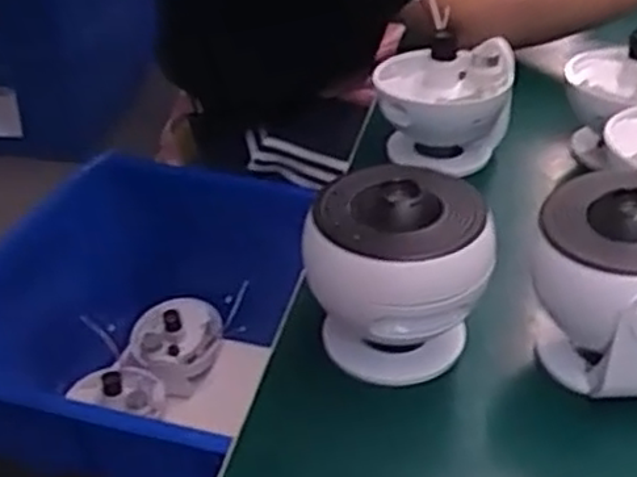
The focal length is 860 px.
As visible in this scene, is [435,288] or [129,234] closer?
[435,288]

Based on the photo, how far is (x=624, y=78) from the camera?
0.75m

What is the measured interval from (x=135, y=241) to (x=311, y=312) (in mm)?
589

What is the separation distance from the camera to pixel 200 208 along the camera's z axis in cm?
108.5

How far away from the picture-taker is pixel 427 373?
0.54 metres

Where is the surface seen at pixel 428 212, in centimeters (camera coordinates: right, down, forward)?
(6.5, -1.6, 50.5)

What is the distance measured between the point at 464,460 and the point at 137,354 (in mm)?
695

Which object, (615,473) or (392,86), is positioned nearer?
(615,473)

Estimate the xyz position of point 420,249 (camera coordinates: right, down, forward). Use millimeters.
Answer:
(57, 6, 476)

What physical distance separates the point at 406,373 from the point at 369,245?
10.7 cm

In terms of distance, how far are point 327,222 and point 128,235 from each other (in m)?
0.66

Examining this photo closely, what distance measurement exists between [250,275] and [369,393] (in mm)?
581

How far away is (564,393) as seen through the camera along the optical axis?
527mm

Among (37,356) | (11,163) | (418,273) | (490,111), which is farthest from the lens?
(11,163)

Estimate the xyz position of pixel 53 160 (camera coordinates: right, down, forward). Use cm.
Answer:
(-68.6, -20.1, 226.0)

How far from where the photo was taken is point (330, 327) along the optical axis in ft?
1.83

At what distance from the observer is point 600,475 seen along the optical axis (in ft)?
1.59

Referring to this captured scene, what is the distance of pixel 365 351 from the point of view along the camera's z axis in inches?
21.73

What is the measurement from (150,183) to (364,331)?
62.3 centimetres

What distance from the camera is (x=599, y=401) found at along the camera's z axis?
0.52 meters

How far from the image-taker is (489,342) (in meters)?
0.56

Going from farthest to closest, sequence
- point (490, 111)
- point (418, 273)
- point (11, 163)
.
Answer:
1. point (11, 163)
2. point (490, 111)
3. point (418, 273)

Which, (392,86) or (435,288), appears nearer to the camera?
(435,288)
